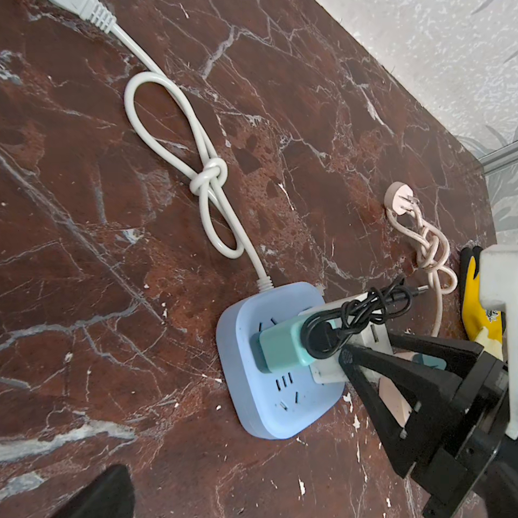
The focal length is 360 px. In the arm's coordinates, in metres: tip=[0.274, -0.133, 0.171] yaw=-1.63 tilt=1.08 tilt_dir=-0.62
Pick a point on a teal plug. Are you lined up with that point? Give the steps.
Teal plug: at (277, 350)
Spot straight below the gripper: (105, 457)
Error right in the image ≈ 0.079 m
Error up in the image ≈ 0.060 m
Image right, in the arm's axes = (cos(yaw), sin(yaw)) = (cos(-1.63), sin(-1.63)) = (-0.059, -0.998)
Image up, in the arm's axes = (-sin(yaw), cos(yaw)) = (0.998, -0.059)
Move = error right × image right + error up × image up = 0.079 × (-0.059, -0.998) + 0.060 × (0.998, -0.059) = (0.055, -0.082) m
New position = tip + move = (0.274, -0.133) + (0.055, -0.082) = (0.329, -0.215) m
Length of the move = √(0.055² + (-0.082)²) = 0.099 m
Lined up (within 0.02 m)? 0.099 ≥ 0.02, so no
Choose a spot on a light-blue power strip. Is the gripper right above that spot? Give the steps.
Light-blue power strip: at (269, 405)
Spot straight below the gripper: (105, 457)
Error right in the image ≈ 0.091 m
Error up in the image ≈ 0.028 m
Image right, in the arm's axes = (cos(yaw), sin(yaw)) = (cos(-1.63), sin(-1.63)) = (-0.059, -0.998)
Image up, in the arm's axes = (-sin(yaw), cos(yaw)) = (0.998, -0.059)
Move = error right × image right + error up × image up = 0.091 × (-0.059, -0.998) + 0.028 × (0.998, -0.059) = (0.023, -0.092) m
New position = tip + move = (0.274, -0.133) + (0.023, -0.092) = (0.297, -0.225) m
Length of the move = √(0.023² + (-0.092)²) = 0.095 m
Lined up (within 0.02 m)? 0.095 ≥ 0.02, so no
